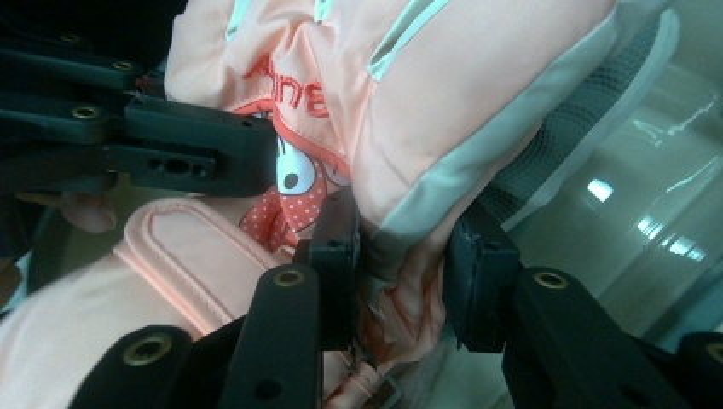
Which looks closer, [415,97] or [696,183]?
[415,97]

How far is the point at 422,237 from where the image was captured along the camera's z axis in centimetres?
8.8

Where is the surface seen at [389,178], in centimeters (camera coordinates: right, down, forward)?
(0.6, -0.6, 8.1)

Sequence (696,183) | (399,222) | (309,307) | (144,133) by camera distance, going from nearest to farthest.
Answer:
(309,307) < (399,222) < (144,133) < (696,183)

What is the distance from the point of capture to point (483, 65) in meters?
0.064

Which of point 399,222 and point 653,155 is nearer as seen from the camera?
point 399,222

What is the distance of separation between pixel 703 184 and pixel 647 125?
0.031 metres

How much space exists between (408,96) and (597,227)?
120 millimetres

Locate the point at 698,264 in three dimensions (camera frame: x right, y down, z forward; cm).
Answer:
(12.5, 2.2, 13.6)

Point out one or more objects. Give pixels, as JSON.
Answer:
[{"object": "cuff", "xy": [171, 256]}]

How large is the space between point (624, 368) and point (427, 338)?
0.053 metres

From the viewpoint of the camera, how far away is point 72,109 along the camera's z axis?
102mm

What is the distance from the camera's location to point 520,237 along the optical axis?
0.161 m

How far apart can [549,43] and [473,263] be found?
42 mm

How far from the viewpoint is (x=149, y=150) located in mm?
106

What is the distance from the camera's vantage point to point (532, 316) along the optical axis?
63 mm

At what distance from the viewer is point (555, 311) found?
6.2 cm

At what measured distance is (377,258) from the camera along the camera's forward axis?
9.1 centimetres
